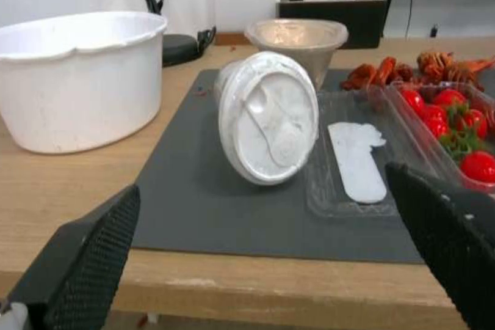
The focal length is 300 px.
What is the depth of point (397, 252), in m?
0.204
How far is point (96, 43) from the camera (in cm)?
47.2
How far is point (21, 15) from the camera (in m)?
0.811
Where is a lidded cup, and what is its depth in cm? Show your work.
Pixel: (266, 118)
Edges: (218, 123), (318, 113)
Span in pixels = sqrt((318 - 218)^2 + (123 - 113)^2) = 100 px
Physical span: about 8.5 cm
Depth = focal length * physical span / span in pixels = 300 * 8.5 / 100 = 25.5 cm
